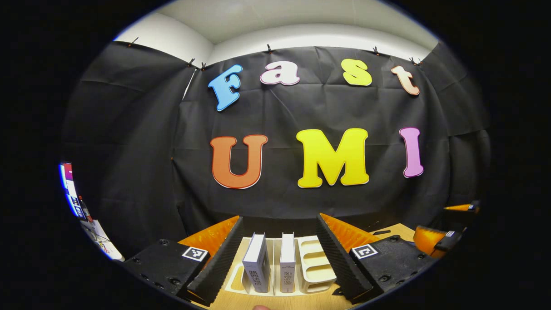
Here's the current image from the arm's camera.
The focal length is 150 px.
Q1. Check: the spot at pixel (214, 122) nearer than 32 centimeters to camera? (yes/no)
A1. No.

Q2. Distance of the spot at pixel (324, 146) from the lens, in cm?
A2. 64.8 centimeters.

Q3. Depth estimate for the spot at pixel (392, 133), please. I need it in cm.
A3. 54.6 centimeters.

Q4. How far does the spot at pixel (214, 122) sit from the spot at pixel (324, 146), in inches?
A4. 24.8 inches.

